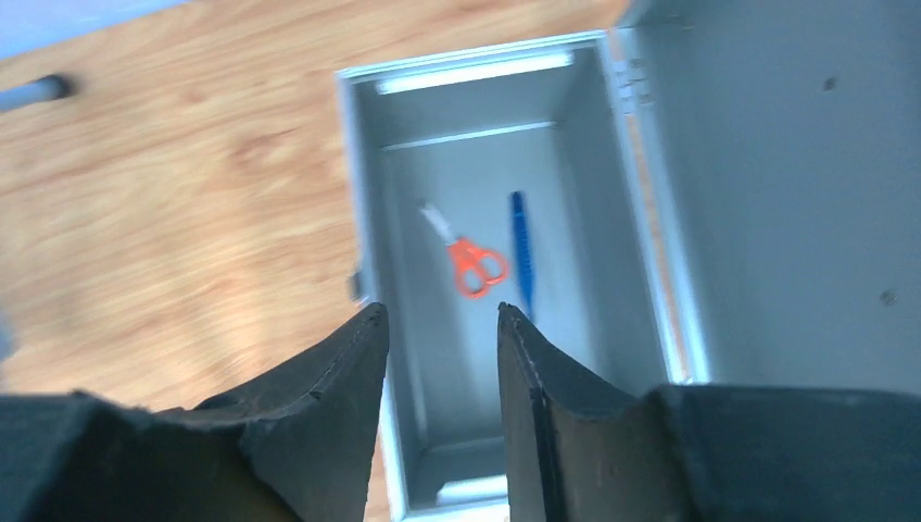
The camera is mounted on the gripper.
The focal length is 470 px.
my fingertips and the small orange-handled scissors, less than 13 centimetres apart?
Answer: No
